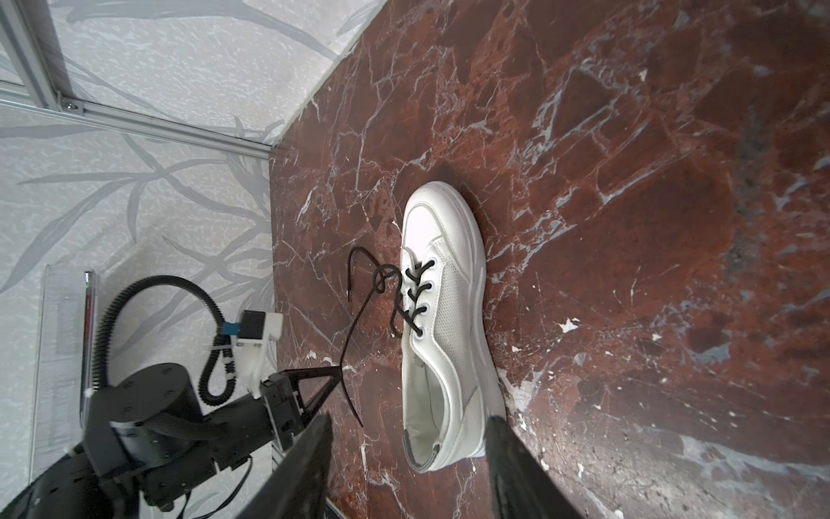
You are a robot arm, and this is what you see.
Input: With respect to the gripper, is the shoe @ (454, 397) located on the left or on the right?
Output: From what I can see, right.
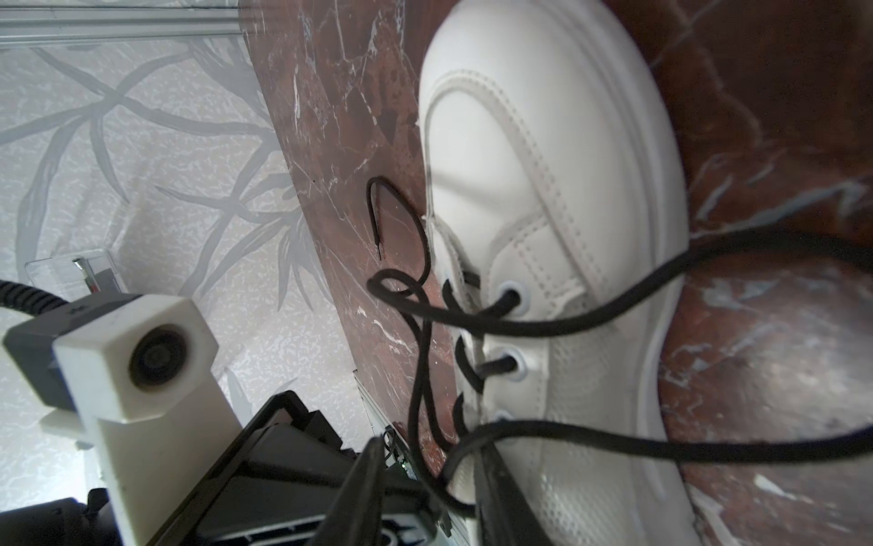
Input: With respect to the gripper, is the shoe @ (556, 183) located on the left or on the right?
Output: From what I can see, right.
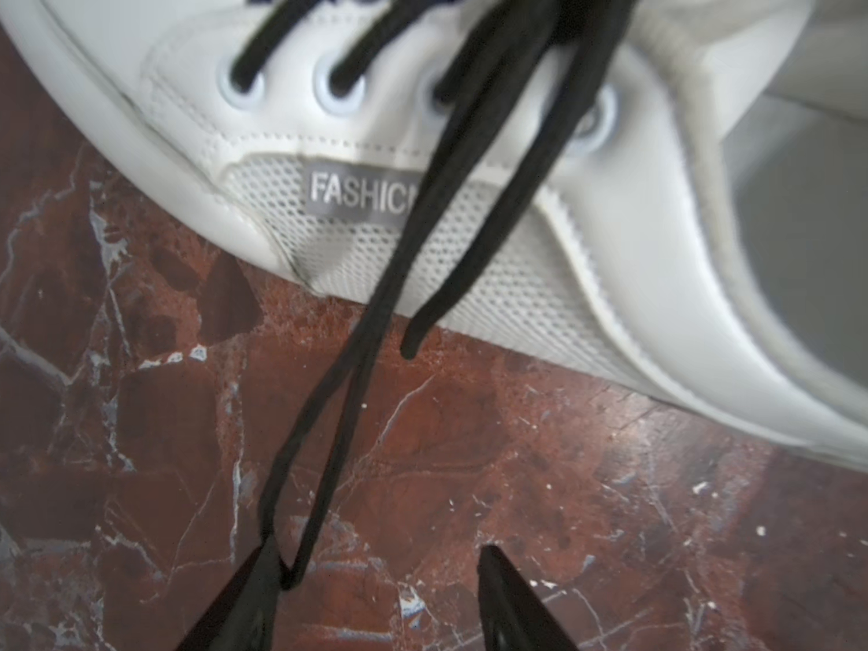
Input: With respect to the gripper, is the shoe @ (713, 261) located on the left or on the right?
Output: From what I can see, right.
